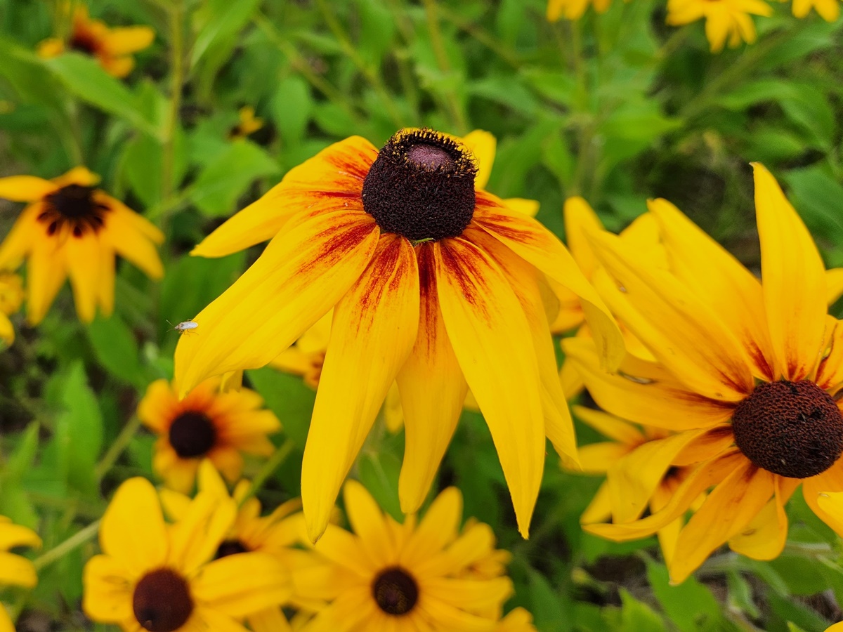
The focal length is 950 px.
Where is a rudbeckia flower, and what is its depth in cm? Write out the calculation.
Location: (401, 311)
Edges: (236, 216), (566, 409)
Span in the image = sqrt((566 - 236)^2 + (409 - 216)^2) = 382 px
Actual span: about 6.3 cm
Depth = focal length * actual span / span in the image = 950 * 6.3 / 382 = 15.7 cm
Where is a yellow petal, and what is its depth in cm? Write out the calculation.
Location: (360, 370)
Edges: (309, 531), (403, 239)
Span in the image = sqrt((403 - 309)^2 + (531 - 239)^2) = 307 px
Actual span: about 4.8 cm
Depth = focal length * actual span / span in the image = 950 * 4.8 / 307 = 14.9 cm
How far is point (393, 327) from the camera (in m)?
0.152
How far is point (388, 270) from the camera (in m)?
0.158
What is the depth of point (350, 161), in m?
0.180
